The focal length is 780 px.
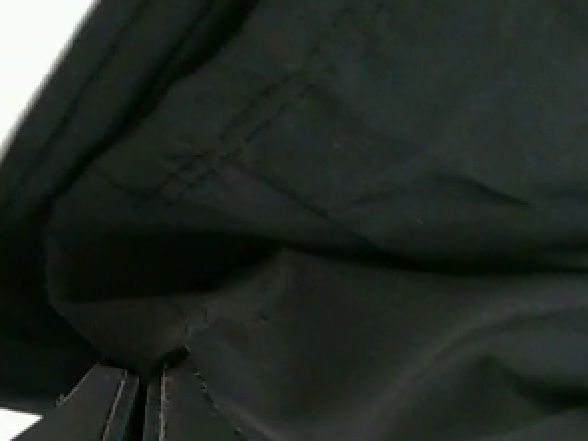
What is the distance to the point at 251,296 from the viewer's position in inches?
7.38

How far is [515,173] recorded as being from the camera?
0.655 ft

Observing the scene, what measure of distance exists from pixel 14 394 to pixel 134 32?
3.67 inches

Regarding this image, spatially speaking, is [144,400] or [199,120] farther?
[199,120]

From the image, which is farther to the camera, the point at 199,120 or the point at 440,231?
the point at 440,231

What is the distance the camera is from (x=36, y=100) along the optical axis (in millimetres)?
149

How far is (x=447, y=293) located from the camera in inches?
8.27

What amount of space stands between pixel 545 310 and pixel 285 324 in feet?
0.25

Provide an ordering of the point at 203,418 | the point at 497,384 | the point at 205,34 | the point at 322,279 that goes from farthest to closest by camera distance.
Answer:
1. the point at 497,384
2. the point at 322,279
3. the point at 205,34
4. the point at 203,418

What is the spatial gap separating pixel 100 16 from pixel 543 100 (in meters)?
0.10

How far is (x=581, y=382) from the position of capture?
25.9 cm

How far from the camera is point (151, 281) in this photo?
0.18 meters

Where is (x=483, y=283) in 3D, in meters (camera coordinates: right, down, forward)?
(0.049, 0.017, 0.214)

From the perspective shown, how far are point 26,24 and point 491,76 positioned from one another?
0.10 metres

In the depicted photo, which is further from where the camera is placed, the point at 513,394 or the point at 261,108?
the point at 513,394

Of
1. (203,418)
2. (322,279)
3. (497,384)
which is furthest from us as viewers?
(497,384)

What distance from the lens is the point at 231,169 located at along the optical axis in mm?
168

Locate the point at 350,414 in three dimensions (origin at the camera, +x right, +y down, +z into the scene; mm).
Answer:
(15, 52, 211)

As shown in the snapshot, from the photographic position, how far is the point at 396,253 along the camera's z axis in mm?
203

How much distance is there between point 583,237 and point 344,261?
0.07 m

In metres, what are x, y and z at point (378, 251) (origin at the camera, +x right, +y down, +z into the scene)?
(0.021, 0.008, 0.200)

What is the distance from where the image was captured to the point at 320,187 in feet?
0.59
